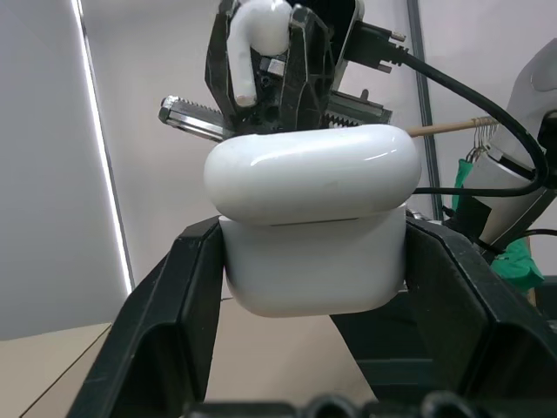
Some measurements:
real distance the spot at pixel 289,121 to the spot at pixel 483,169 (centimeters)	25
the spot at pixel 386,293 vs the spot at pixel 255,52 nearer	spot at pixel 386,293
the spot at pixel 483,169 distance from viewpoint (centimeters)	31
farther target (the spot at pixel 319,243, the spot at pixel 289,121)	spot at pixel 289,121
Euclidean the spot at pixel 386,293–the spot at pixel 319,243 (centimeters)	2
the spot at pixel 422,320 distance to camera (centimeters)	8
